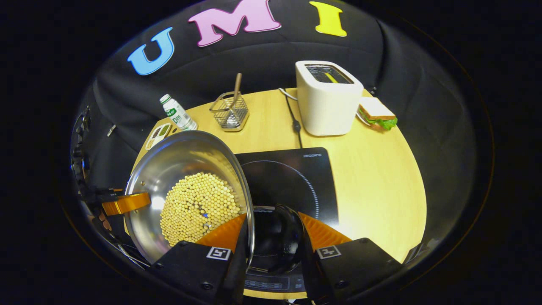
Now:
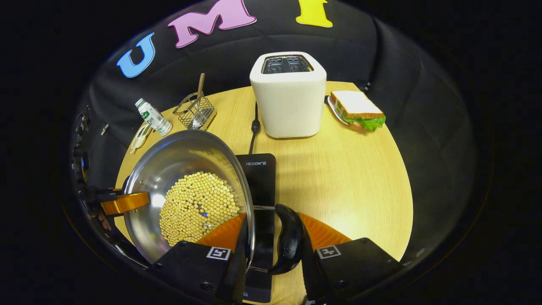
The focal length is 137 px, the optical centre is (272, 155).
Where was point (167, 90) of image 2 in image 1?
[188, 90]
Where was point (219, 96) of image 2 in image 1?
[247, 98]
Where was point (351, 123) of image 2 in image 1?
[373, 124]
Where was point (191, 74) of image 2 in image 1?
[213, 74]
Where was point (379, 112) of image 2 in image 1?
[392, 114]
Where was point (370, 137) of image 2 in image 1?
[386, 135]
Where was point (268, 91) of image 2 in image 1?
[323, 96]
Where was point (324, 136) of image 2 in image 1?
[351, 134]
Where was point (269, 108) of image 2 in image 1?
[319, 110]
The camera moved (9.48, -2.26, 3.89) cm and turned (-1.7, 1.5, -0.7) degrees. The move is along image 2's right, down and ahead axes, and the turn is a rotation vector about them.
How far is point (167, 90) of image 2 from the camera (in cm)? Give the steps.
Match in image 1: (188, 90)
Lens distortion: too large to triangulate
Depth by eye ≈ 51.2 cm
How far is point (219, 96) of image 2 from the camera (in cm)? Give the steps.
Match in image 1: (247, 98)
Lens distortion: too large to triangulate
Depth by eye ≈ 47.9 cm
